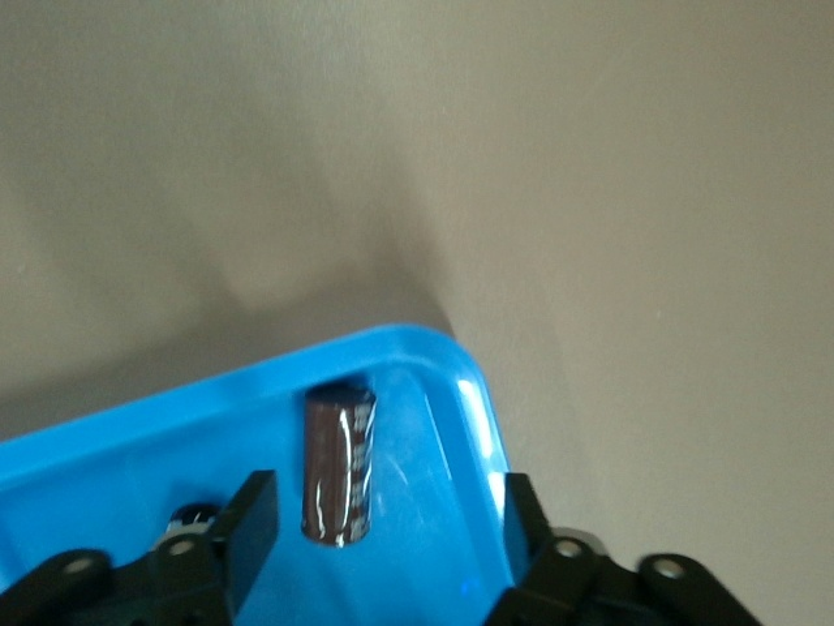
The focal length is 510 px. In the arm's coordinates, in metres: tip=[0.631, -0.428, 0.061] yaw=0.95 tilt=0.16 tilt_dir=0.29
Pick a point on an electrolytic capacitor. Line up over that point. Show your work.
Electrolytic capacitor: pixel (339, 463)
Going straight down, the gripper lands at: (380, 430)
Error right in the picture ~ -0.017 m
Error up in the picture ~ -0.001 m
Picture right, in the arm's axes = (cos(yaw), sin(yaw)) = (cos(0.95), sin(0.95)) = (0.582, 0.813)
Picture up, in the arm's axes = (-sin(yaw), cos(yaw)) = (-0.813, 0.582)
Move = error right * picture right + error up * picture up = -0.017 * (0.582, 0.813) + (-0.001) * (-0.813, 0.582) = (-0.009, -0.014) m
New position = tip + move = (0.631, -0.428) + (-0.009, -0.014) = (0.622, -0.442) m
Length of the move = sqrt((-0.009)**2 + (-0.014)**2) = 0.017 m
Lined up before the move (within 0.02 m)? 0.017 < 0.02, so yes
